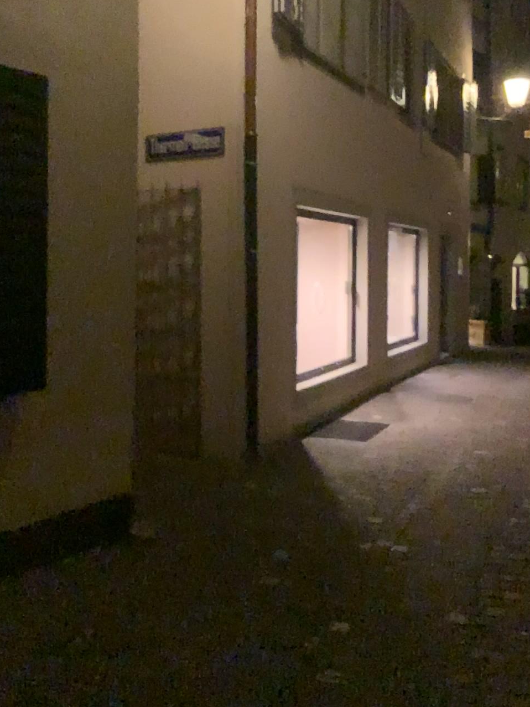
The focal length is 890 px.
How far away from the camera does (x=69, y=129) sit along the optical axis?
457cm

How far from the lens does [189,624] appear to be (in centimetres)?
391

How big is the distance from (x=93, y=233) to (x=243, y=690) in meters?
2.48

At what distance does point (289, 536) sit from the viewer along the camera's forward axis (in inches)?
198

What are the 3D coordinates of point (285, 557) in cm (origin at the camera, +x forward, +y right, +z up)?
(472, 10, -105)

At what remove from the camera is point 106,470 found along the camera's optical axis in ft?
16.4

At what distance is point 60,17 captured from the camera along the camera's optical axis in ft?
14.6

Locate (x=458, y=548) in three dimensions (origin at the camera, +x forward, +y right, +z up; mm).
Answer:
(4887, 1046, -1048)

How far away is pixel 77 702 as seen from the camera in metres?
3.25

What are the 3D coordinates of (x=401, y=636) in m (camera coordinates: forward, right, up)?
(3.79, 0.56, -1.16)

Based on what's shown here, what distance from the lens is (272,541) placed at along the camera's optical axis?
4.94 m

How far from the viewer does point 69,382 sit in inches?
186

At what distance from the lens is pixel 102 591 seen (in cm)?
420
